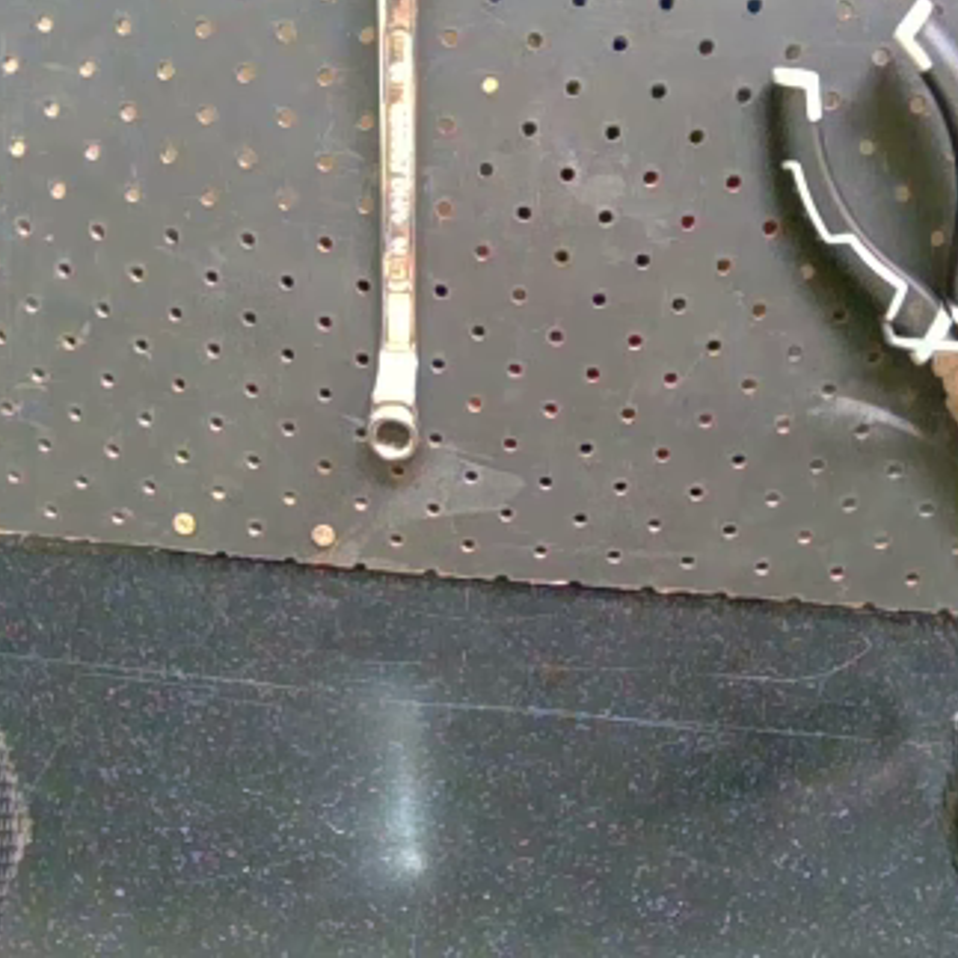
How far is the wrench at (392, 188) from the end effector fingertips? I need it in m. No need to be exact. Reply in plain English.
The wrench at (392, 188) sits 0.24 metres from the gripper's fingertips.
